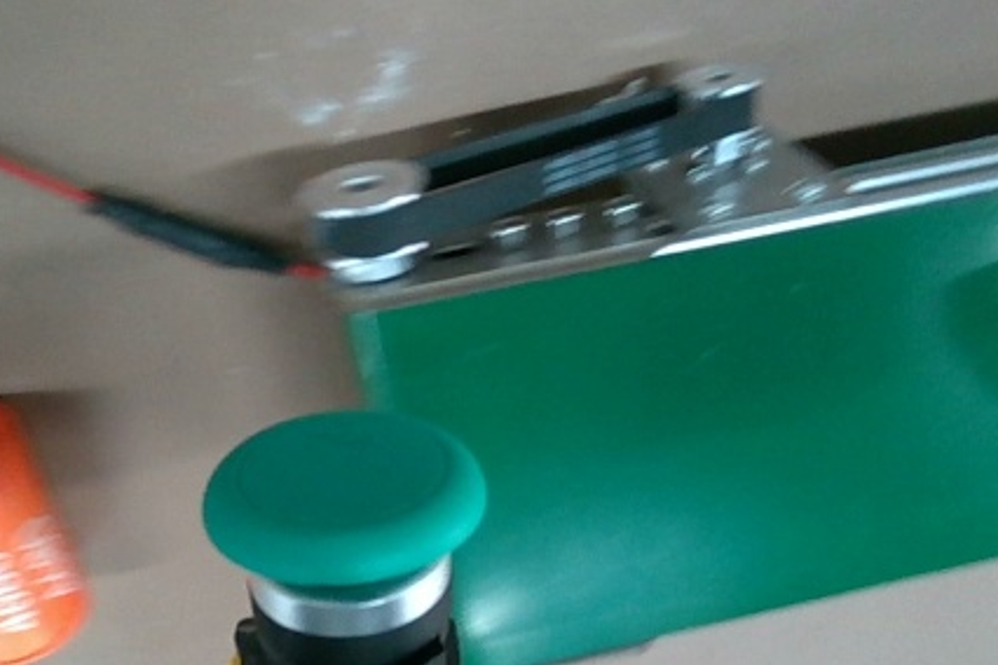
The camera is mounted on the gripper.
To back away from the green-capped button at (x=333, y=499), should the gripper move toward the right or left side of the image?
Answer:
Right
Pushing the green-capped button at (x=333, y=499) from its right side in the image, would it travel toward the middle or the edge of the photo?
Answer:
The edge
